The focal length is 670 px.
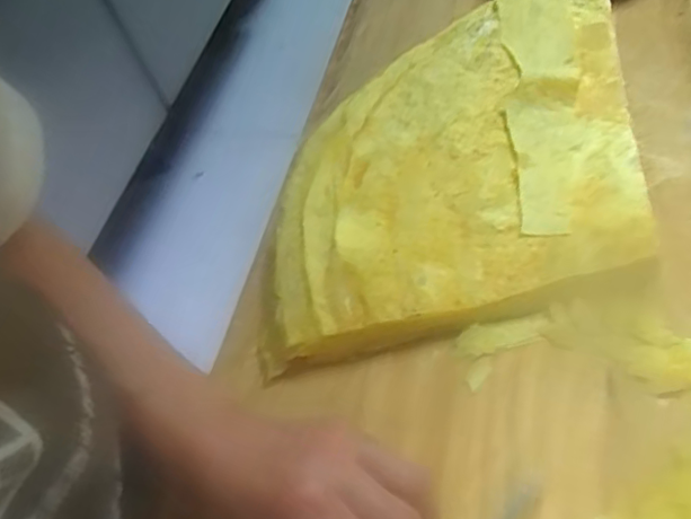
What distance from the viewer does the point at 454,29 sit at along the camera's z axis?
507mm

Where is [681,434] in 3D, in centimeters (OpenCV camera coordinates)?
(17.8, 9.3, 33.8)

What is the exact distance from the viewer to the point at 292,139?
1764mm

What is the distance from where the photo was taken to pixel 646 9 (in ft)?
1.735

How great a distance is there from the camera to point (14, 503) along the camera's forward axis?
21.6cm

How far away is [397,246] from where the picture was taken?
1.318 feet

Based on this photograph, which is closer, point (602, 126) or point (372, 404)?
point (372, 404)

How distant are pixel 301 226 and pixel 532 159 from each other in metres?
0.154

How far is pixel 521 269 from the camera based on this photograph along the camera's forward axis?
0.382 meters

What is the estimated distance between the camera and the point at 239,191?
5.571ft

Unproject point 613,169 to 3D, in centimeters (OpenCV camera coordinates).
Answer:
(17.1, -5.7, 40.7)

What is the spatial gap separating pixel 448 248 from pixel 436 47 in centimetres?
18.2

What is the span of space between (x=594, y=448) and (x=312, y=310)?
17.1 centimetres

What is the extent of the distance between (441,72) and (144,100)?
103.2 centimetres

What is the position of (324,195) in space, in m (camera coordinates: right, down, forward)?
(-0.012, -0.041, 0.430)

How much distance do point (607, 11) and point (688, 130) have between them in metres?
0.117

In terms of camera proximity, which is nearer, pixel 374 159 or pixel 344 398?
pixel 344 398

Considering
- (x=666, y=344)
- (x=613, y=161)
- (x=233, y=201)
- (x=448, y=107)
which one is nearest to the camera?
(x=666, y=344)

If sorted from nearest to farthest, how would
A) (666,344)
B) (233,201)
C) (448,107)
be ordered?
(666,344) < (448,107) < (233,201)

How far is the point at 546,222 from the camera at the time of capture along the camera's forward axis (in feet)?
1.297

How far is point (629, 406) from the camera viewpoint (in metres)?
0.354

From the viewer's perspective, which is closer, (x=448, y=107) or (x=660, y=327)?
(x=660, y=327)

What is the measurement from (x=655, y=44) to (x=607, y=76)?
3.93 inches
